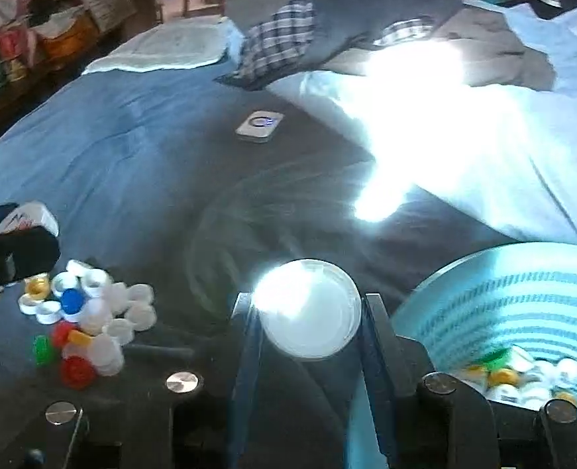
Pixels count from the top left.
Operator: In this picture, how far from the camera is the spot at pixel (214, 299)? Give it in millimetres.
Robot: 415 millimeters
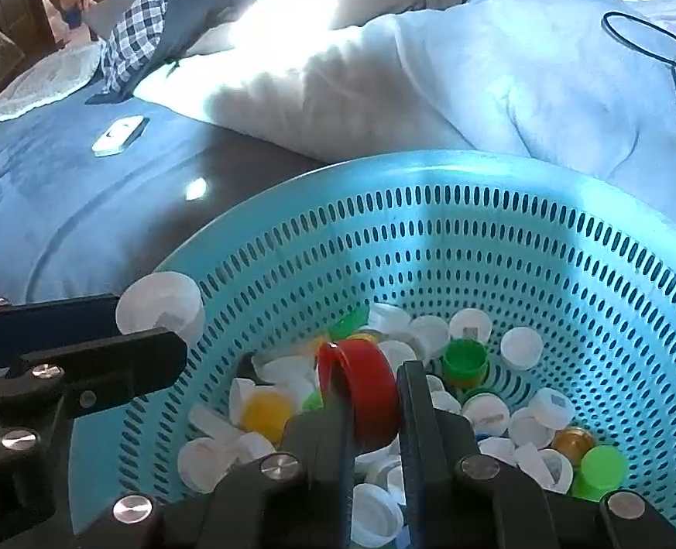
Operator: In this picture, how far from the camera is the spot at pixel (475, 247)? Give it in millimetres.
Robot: 326 millimeters
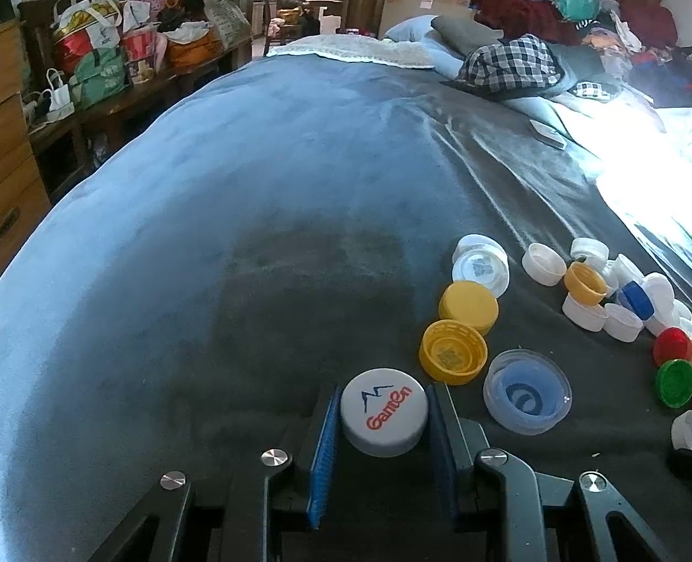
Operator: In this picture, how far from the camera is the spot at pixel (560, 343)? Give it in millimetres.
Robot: 153 millimeters
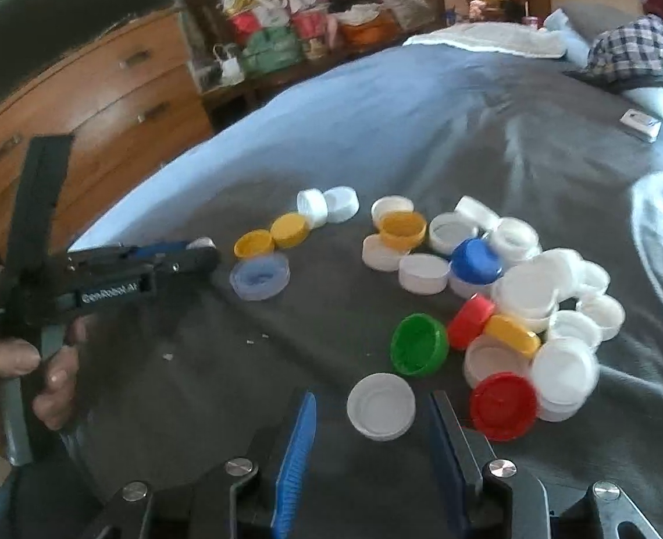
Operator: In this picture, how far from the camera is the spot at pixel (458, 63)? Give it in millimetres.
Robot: 585 millimeters
